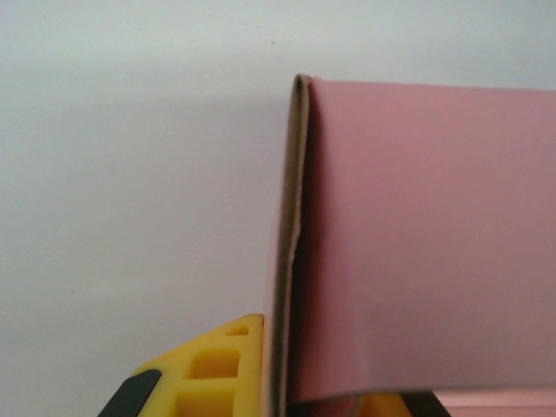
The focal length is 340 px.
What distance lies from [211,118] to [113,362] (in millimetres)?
181

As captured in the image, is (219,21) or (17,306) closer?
(17,306)

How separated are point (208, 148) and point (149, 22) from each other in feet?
0.434

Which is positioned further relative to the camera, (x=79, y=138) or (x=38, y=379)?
(x=79, y=138)

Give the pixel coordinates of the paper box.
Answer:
(408, 244)

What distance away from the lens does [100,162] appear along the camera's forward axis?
0.237 meters

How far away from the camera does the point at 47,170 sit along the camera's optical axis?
8.94 inches

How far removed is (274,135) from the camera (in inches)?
10.84

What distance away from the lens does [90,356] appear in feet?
0.637

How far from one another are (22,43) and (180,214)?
183 mm

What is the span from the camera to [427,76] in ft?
1.111

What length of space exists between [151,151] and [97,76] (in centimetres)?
7.8

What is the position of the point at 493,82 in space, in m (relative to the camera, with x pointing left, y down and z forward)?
(-0.231, -0.133, 0.356)

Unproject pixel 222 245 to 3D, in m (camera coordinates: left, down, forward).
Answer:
(0.036, 0.025, 0.234)

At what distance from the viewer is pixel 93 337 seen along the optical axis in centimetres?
19.8

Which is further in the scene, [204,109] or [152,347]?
[204,109]

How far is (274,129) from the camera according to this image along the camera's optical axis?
278 millimetres

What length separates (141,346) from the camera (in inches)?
7.93
